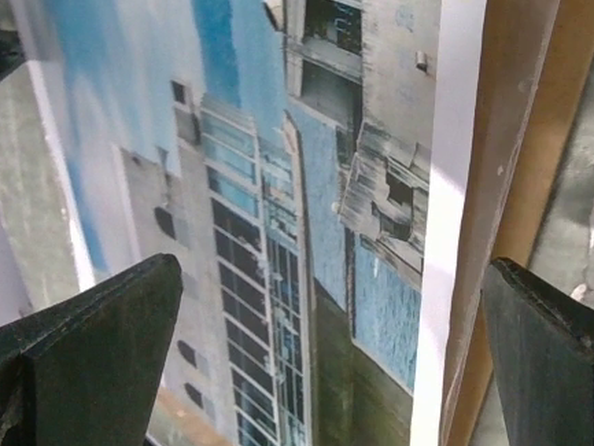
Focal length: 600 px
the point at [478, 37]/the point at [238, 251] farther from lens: The point at [238, 251].
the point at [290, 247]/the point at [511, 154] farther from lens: The point at [290, 247].
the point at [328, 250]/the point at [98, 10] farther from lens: The point at [98, 10].
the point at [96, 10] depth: 0.274 metres.
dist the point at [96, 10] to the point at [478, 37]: 0.195 metres.
